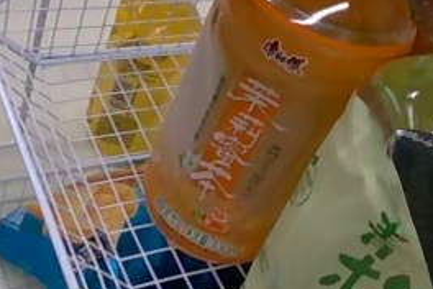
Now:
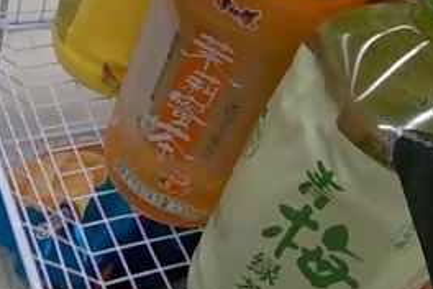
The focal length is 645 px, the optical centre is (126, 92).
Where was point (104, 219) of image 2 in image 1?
[142, 252]
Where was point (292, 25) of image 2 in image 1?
[338, 72]
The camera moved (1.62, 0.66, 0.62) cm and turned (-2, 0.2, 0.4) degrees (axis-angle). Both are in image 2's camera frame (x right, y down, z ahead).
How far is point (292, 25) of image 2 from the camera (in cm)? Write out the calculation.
Same point in image 1: (338, 72)
Lens distortion: small
With the camera's turn undone = (338, 72) rotated by (2, -0.2, -0.4) degrees = (336, 48)
Parallax in x = 336 - 292 = 44 px
Pixels from centre = 336 - 126 = 210 px
Depth = (focal length * move right - pixels from centre * move ahead) / parallax = (645 * 1.62 - 210 * 0.62) / 44 = (1044.9 - 130.2) / 44 = 914.7 / 44 = 20.8 cm
